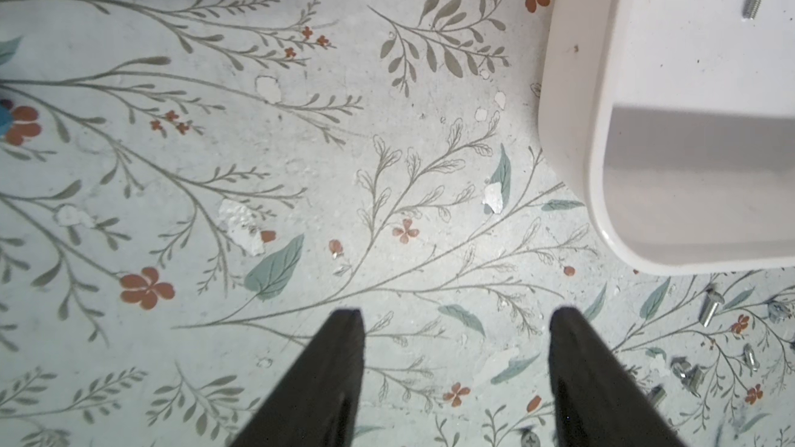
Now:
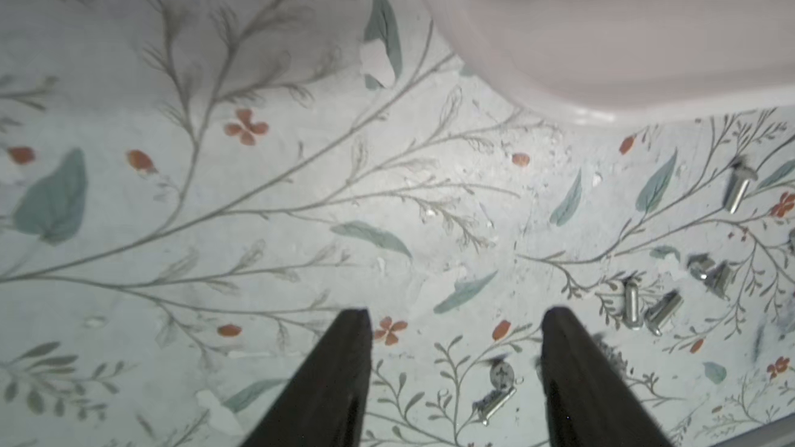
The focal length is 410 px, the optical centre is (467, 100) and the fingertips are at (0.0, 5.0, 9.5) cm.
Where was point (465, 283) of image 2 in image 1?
[516, 361]
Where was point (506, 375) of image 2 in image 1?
[534, 443]
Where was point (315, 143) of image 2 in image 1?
[444, 246]
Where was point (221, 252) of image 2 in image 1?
[363, 318]
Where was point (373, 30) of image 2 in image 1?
[496, 177]
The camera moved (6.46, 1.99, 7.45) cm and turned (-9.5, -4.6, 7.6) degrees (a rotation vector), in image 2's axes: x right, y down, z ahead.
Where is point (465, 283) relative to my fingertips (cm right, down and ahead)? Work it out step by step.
Same point in image 1: (516, 361)
Lens distortion: small
With the camera's turn undone = (516, 361) rotated by (9.5, 4.6, -7.6) degrees = (572, 267)
Shift in x = 572 - 465 = 107 px
Pixels from centre = 572 - 467 = 105 px
Depth = (focal length * move right - pixels from centre * move ahead) / shift = (410 * 6.46 - 105 * 7.45) / 107 = (2648.6 - 782.25) / 107 = 1866.35 / 107 = 17.4 cm
Right of the camera ~ -0.1 cm
Down from the camera ~ 7.3 cm
Offset = (right, down, depth) - fingertips = (-0.1, 7.3, 17.4) - (0.0, 5.0, 9.5) = (-0.1, 2.3, 7.9) cm
If I closed now, would that point be between the fingertips? no
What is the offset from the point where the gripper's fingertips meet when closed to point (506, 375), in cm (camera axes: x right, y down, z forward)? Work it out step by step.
Same point in image 1: (534, 443)
Lens distortion: small
With the camera's turn undone = (534, 443) rotated by (9.5, 4.6, -7.6) degrees = (596, 334)
Shift in x = 596 - 506 = 90 px
Pixels from centre = 596 - 467 = 129 px
Depth = (focal length * move right - pixels from centre * move ahead) / shift = (410 * 6.46 - 129 * 7.45) / 90 = (2648.6 - 961.05) / 90 = 1687.55 / 90 = 18.8 cm
Right of the camera ~ 1.8 cm
Down from the camera ~ 11.8 cm
Offset = (right, down, depth) - fingertips = (1.8, 11.8, 18.8) - (0.0, 5.0, 9.5) = (1.8, 6.8, 9.3) cm
If I closed now, would that point be between the fingertips? no
